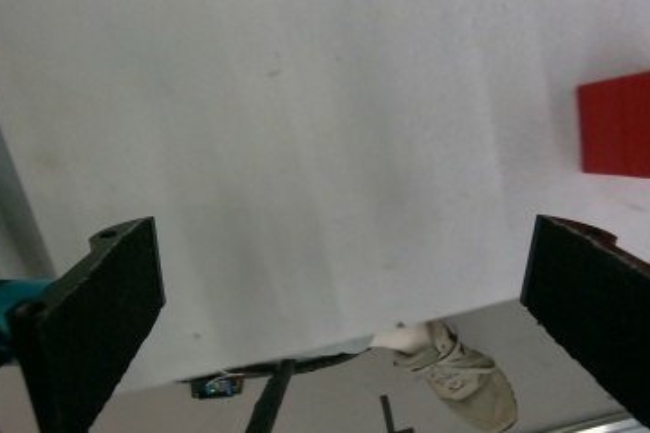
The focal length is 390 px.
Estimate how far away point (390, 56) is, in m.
0.135
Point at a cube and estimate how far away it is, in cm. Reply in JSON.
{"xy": [631, 123], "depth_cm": 12.1}
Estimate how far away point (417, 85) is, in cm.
13.7
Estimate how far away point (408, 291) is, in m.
0.148
